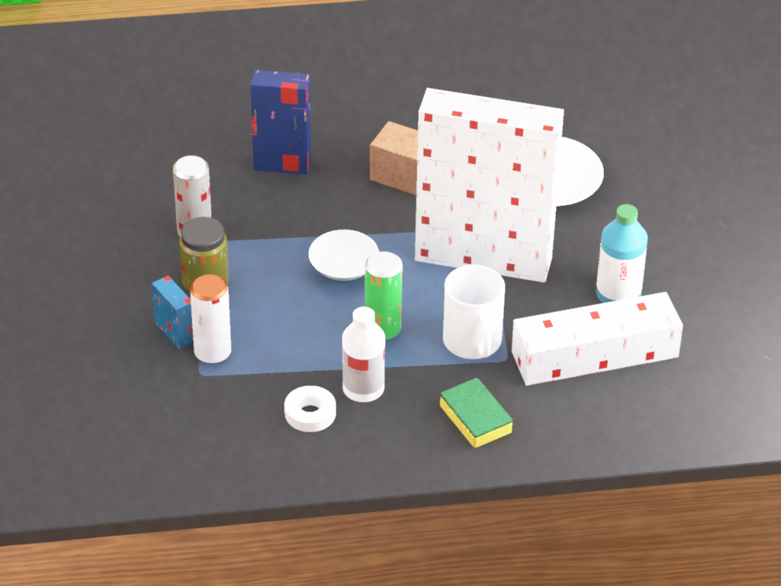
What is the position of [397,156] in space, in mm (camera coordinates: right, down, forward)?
(11, -209, 3676)

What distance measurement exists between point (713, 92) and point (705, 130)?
99mm

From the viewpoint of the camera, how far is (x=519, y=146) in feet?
11.164

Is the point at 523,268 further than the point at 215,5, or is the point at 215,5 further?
the point at 215,5

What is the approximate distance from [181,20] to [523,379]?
99.3 centimetres

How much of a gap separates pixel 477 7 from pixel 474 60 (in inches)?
5.73

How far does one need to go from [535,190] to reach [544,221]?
0.196ft

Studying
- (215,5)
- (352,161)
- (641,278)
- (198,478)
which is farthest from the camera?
(215,5)

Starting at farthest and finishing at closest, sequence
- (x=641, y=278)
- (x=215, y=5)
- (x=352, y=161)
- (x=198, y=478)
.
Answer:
(x=215, y=5)
(x=352, y=161)
(x=641, y=278)
(x=198, y=478)

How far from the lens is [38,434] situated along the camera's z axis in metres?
3.342

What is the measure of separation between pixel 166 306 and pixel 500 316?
0.480 m

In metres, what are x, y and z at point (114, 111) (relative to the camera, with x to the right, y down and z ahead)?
(-0.444, -0.292, 3.850)

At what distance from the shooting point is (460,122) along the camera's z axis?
3398mm

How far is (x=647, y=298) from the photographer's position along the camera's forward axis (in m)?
3.457

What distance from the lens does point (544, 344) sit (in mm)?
3387

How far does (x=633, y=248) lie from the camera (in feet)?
11.349

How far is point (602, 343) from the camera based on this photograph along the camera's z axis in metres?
3.401

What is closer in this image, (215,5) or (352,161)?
(352,161)

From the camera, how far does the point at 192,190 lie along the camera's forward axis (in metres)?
3.552

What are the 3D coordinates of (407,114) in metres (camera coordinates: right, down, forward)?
(0.028, -0.287, 3.853)

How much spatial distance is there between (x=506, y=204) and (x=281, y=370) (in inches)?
16.05

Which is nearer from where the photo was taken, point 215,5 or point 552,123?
point 552,123

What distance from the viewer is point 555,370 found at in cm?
341.4
